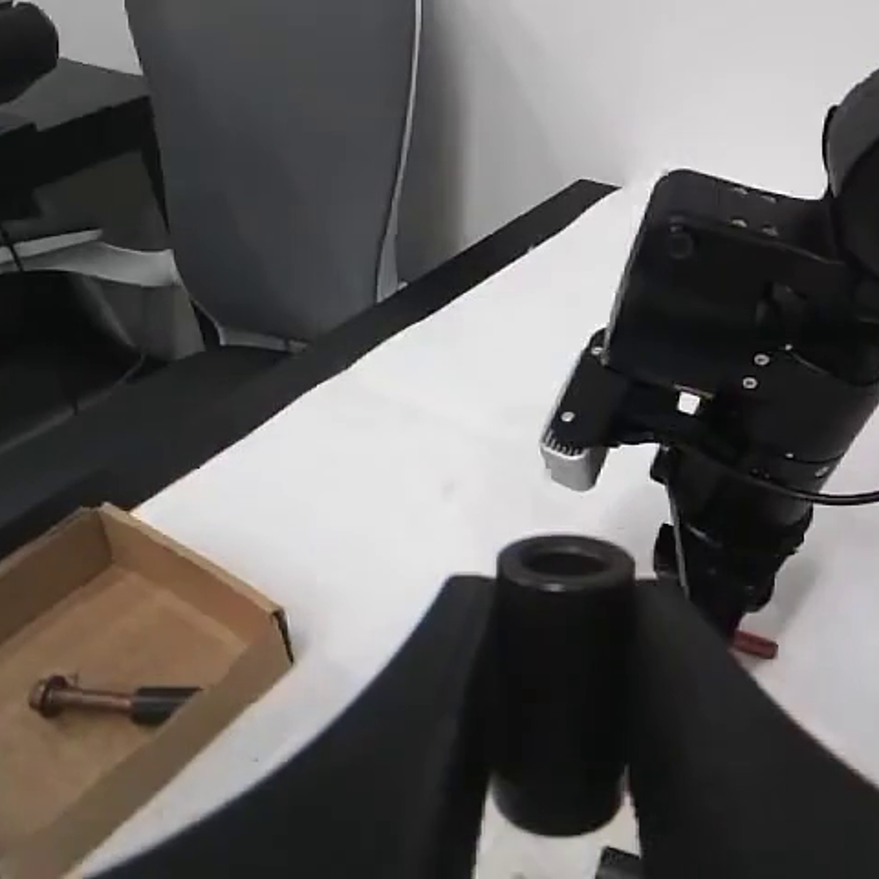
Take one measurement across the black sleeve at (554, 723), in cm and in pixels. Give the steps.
Physical size ≈ 3.7 cm
Edges: (547, 835), (566, 535)
Apparent size = √((566 - 547)² + (835 - 535)²) = 301 px
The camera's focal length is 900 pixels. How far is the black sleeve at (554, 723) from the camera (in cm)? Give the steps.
Distance from the camera = focal length · physical size / apparent size = 900 · 3.7 / 301 = 11.1 cm
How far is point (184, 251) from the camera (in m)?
1.216
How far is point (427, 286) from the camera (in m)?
0.777
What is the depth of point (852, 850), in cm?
6.2
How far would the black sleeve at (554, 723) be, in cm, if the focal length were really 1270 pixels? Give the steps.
Distance from the camera = focal length · physical size / apparent size = 1270 · 3.7 / 301 = 15.6 cm
